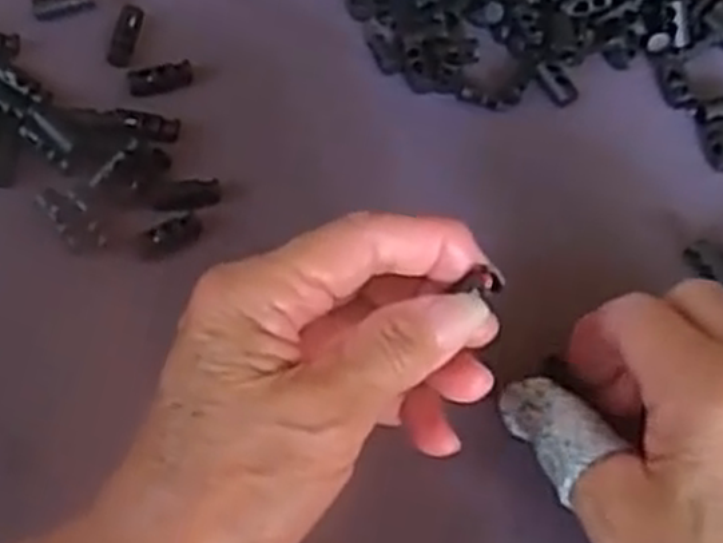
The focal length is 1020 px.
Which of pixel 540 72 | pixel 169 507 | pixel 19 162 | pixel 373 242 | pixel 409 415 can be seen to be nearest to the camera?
pixel 169 507

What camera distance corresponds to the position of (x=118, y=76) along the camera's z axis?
0.38 m

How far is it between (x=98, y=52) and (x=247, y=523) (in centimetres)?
20.7

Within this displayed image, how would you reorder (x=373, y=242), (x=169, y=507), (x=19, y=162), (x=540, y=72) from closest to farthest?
(x=169, y=507), (x=373, y=242), (x=19, y=162), (x=540, y=72)

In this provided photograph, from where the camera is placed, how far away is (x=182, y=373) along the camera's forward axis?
0.26 meters

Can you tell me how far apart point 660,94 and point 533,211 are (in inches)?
2.88

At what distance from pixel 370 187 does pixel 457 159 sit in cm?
3.3

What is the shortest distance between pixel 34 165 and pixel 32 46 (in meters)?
0.06

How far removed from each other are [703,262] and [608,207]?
0.04 metres

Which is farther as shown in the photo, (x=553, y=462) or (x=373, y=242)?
(x=553, y=462)

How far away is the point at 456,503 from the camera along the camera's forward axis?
324 millimetres

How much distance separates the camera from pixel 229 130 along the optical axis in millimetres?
376

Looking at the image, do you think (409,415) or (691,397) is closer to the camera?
(691,397)

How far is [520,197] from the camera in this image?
0.38 meters

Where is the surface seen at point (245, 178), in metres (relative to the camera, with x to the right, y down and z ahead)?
(-0.043, -0.034, 0.369)

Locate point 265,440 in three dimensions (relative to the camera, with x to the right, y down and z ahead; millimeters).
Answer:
(-25, 42, 257)

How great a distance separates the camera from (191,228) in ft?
1.16

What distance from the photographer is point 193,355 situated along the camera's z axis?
0.866 ft

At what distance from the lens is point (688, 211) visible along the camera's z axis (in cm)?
39.1

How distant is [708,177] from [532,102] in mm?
67

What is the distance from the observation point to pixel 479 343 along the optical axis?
0.30 meters

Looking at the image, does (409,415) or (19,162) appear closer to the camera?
(409,415)

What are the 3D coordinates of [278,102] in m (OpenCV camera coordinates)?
(-0.032, -0.064, 0.386)
